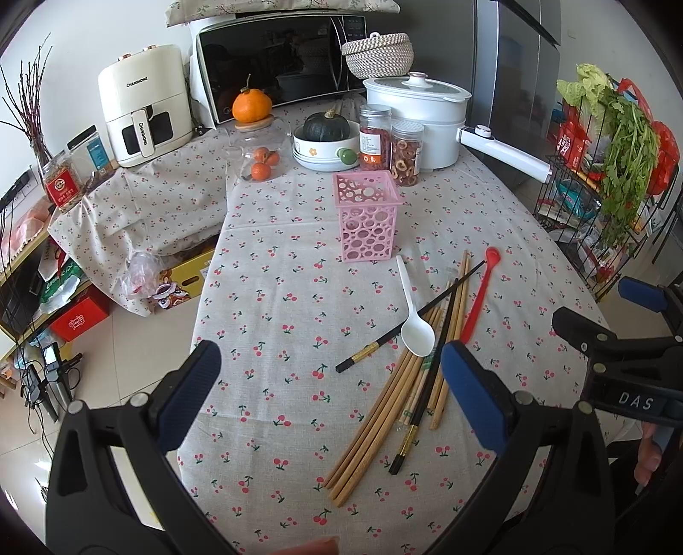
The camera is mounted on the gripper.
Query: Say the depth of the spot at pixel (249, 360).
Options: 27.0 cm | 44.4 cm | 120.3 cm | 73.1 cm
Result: 27.0 cm
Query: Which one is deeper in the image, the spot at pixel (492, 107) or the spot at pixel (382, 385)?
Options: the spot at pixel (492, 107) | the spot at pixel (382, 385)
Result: the spot at pixel (492, 107)
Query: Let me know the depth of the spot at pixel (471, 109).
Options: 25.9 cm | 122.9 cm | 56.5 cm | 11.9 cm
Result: 56.5 cm
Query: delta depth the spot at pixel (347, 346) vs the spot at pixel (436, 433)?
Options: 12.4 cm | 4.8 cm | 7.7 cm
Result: 7.7 cm
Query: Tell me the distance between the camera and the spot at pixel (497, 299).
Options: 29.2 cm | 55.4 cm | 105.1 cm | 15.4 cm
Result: 29.2 cm
